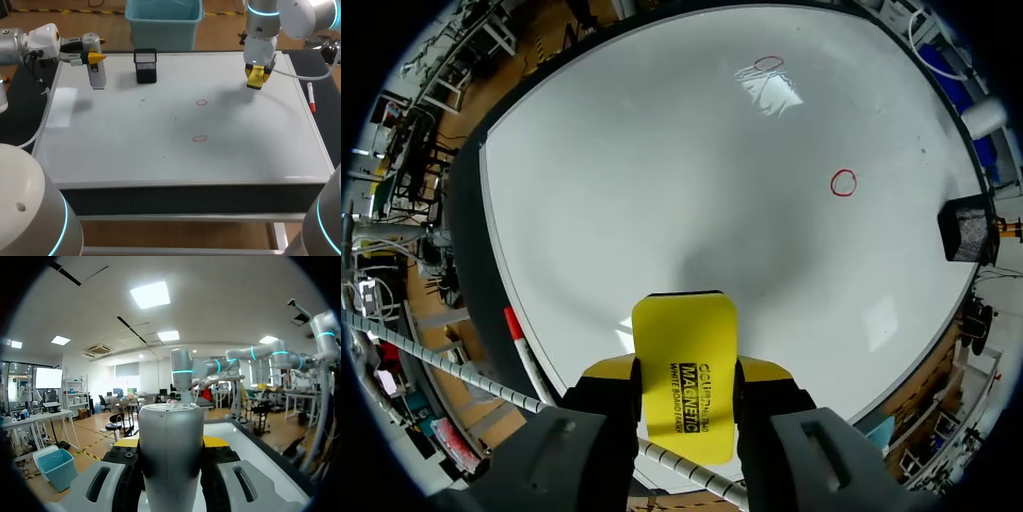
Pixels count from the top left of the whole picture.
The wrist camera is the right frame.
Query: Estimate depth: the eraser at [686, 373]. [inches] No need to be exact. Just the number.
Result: 4
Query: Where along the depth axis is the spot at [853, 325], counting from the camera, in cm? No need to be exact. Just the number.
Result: 17
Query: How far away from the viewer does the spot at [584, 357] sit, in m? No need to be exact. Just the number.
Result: 0.18
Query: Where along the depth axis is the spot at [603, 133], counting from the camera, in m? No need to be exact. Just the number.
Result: 0.18
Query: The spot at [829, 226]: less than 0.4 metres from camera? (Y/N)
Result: Y.
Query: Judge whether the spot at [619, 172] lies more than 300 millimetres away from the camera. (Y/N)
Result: N.
